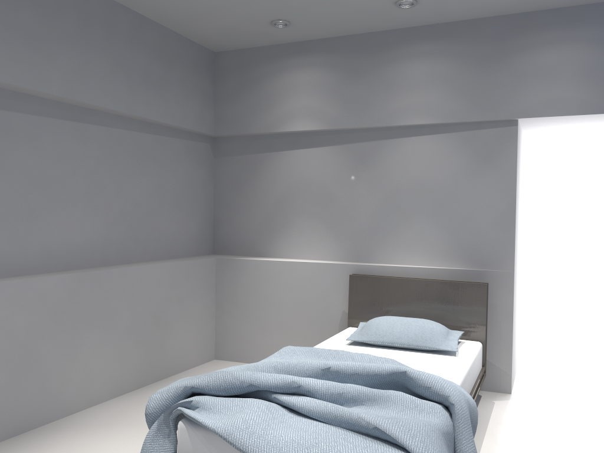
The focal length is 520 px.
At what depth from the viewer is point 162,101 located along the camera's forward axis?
4094mm

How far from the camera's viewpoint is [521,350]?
16.6 ft

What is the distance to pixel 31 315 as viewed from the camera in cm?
307

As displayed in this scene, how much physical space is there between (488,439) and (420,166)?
2.00m

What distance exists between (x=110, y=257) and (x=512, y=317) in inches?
116

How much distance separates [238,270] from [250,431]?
2595 millimetres

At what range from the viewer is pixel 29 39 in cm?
301

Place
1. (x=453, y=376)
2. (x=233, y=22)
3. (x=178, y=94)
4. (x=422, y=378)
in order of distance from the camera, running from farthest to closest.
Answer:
(x=178, y=94) → (x=233, y=22) → (x=453, y=376) → (x=422, y=378)

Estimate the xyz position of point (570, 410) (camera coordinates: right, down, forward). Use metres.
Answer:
(1.81, 1.24, 3.53)

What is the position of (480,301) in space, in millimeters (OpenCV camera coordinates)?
(1259, 527, 3692)

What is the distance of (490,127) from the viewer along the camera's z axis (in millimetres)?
3853

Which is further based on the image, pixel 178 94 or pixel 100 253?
pixel 178 94

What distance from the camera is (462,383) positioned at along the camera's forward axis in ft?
9.28

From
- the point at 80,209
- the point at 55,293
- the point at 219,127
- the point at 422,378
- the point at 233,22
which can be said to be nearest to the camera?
the point at 422,378

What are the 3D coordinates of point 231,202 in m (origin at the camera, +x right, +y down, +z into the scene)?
(-0.65, -0.23, 4.84)

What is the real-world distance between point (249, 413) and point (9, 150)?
2.15m

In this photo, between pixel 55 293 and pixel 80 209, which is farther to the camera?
pixel 80 209

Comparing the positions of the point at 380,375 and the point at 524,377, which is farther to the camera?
the point at 524,377

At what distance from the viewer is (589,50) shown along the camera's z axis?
3555mm

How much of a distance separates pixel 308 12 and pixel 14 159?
2.20 m

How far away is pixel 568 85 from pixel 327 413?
2868 mm

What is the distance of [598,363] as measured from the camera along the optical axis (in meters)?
4.67

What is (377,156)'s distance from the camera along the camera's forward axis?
4.23m
